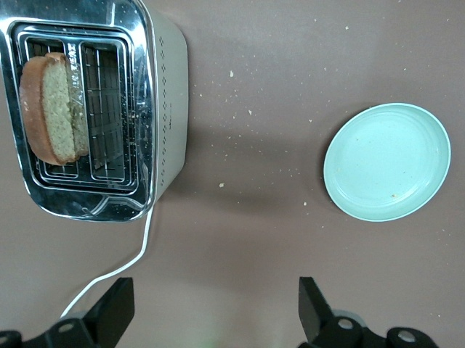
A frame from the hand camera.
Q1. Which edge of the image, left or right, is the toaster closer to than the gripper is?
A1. Left

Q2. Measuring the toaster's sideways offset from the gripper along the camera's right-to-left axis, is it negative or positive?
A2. Positive

